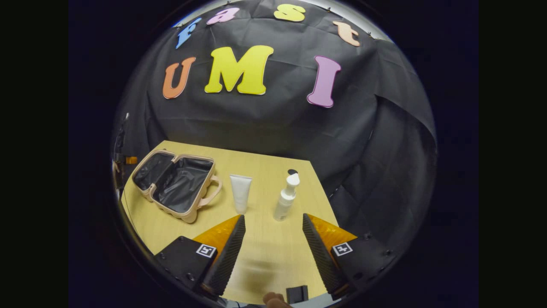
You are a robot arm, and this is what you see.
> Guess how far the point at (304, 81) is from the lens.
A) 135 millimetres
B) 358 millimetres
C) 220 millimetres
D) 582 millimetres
D) 582 millimetres
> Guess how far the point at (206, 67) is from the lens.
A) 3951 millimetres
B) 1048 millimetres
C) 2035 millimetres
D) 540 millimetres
D) 540 millimetres
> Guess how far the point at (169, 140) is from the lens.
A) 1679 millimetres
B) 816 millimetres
B) 816 millimetres
